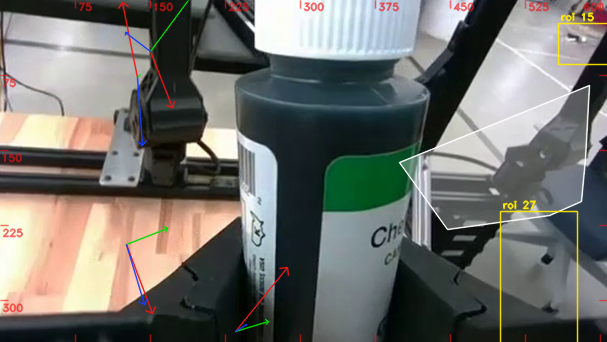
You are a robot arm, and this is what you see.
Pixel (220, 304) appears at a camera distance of six centimetres.
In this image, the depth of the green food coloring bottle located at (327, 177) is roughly six centimetres.
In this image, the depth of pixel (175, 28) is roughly forty-one centimetres.
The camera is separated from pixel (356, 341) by eight centimetres.
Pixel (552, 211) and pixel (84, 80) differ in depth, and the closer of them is pixel (552, 211).
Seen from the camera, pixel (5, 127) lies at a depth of fifty-five centimetres.
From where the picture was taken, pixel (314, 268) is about seven centimetres away.
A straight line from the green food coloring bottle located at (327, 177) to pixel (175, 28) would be forty centimetres long.
